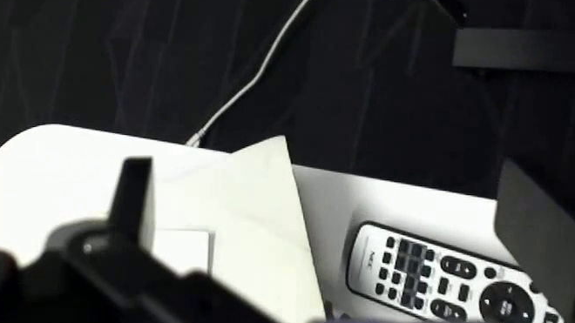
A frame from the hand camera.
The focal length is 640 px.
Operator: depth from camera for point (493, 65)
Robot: About 116.3 cm
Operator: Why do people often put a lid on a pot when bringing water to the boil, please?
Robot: A lid traps heat and steam, so the water boils sooner and uses less energy.
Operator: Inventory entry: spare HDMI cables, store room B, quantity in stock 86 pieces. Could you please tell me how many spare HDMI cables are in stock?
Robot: There are 86 pieces in stock.
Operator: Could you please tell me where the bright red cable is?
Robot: The cable is white or pale grey rather than red, and it runs across the dark floor to the far edge of the table.
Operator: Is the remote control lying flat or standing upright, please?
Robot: Lying flat, buttons facing up
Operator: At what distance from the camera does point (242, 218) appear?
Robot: About 48.3 cm
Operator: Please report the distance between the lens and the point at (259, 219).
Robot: About 47.4 cm
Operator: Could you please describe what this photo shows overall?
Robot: The photo looks down on a white table with rounded corners above a dark floor. A remote control with many buttons and a cream sheet or folder rest on the table, and a pale cable runs across the floor behind it. Dark parts of the gripper show at the lower left and on the right.
